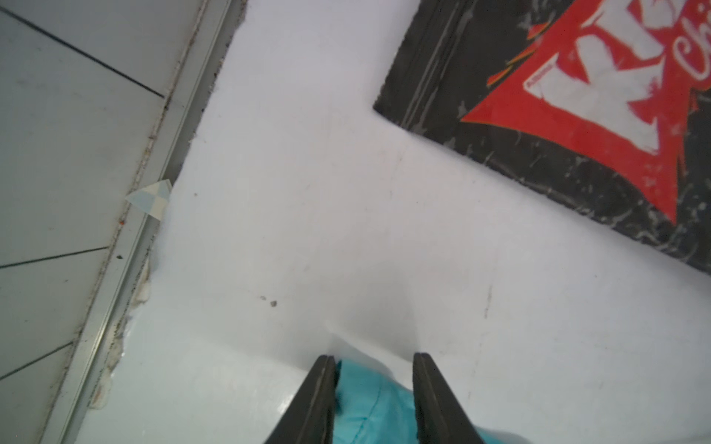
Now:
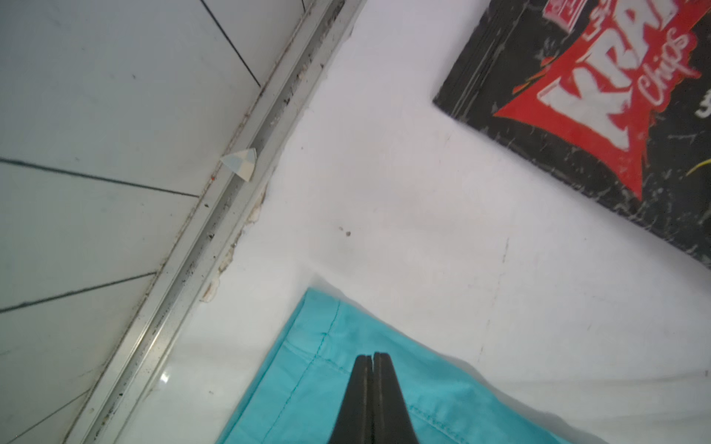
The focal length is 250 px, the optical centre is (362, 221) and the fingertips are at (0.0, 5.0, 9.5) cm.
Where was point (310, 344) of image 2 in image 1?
out of view
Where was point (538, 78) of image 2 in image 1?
[524, 58]
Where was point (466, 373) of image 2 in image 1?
out of view
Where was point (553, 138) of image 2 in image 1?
[548, 147]
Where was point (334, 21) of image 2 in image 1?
out of view
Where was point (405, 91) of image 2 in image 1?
[333, 95]
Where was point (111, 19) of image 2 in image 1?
out of view
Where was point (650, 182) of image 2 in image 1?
[688, 197]
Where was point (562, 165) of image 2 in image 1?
[562, 184]
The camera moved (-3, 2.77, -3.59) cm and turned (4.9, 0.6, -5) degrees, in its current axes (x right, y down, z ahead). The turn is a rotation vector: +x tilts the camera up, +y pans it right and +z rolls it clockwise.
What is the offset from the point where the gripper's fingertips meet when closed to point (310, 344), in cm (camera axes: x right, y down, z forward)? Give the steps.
In image 1: out of view, so can't triangulate
Estimated depth ≈ 12.4 cm
Right of the camera ≈ -2.6 cm
Down from the camera ≈ 5.7 cm
Offset = (right, down, depth) - fingertips = (-2.6, 5.7, 12.4) - (0.0, 5.0, 9.5) = (-2.6, 0.7, 2.9) cm
If I closed now, would that point be between the fingertips? no
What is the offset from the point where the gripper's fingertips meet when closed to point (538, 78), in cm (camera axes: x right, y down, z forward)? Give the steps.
In image 1: (524, 58)
Lens distortion: small, but non-square pixels can throw off triangulation
Estimated depth ≈ 12.4 cm
Right of the camera ≈ 8.7 cm
Down from the camera ≈ -6.7 cm
Offset = (right, down, depth) - fingertips = (8.7, -6.7, 12.4) - (0.0, 5.0, 9.5) = (8.7, -11.7, 2.9) cm
If I closed now, would that point be between the fingertips? no
